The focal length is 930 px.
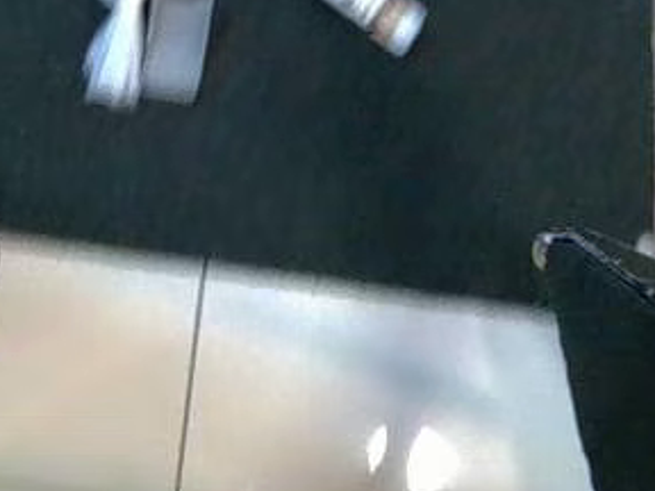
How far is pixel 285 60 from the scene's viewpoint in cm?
74.2

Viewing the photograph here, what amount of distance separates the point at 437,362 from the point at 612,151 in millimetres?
228

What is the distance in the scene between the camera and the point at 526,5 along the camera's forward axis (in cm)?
78.6

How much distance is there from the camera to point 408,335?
0.743 meters

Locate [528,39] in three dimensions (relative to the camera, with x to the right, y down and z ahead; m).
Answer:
(0.166, -0.173, 0.783)

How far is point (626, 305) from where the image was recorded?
9.9 cm

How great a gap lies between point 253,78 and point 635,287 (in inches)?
25.94

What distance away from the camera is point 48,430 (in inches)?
27.20

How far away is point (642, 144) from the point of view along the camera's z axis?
0.791 metres

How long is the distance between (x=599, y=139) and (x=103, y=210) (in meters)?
0.409

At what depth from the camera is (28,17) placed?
0.709 meters

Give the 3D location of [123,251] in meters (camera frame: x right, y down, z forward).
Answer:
(-0.159, 0.005, 0.708)

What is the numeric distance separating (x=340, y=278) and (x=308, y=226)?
0.156 feet

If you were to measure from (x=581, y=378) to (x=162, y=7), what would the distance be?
659mm

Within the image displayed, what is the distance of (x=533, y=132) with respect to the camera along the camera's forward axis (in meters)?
0.774

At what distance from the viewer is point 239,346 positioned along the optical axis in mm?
720

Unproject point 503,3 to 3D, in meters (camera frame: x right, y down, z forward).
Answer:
(0.147, -0.204, 0.782)

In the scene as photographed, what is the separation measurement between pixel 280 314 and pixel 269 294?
0.018 m
